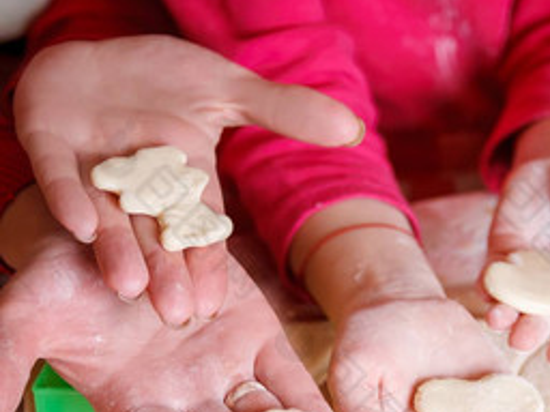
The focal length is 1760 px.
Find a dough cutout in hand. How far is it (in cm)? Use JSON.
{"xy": [164, 196], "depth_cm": 68.7}
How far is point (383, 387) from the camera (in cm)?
69.6
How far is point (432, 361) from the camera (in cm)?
70.9
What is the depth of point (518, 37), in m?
0.89
